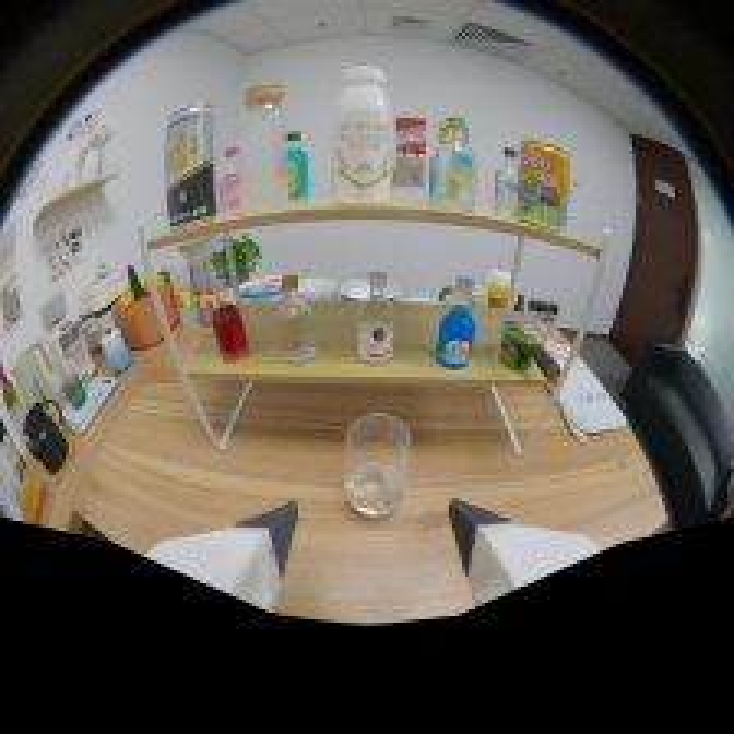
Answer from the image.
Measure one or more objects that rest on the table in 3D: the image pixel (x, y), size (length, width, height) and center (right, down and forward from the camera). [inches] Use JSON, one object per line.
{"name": "clear drinking glass", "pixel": [378, 444], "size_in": [2.7, 2.5, 5.3], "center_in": [0.4, 4.8, 11.9]}

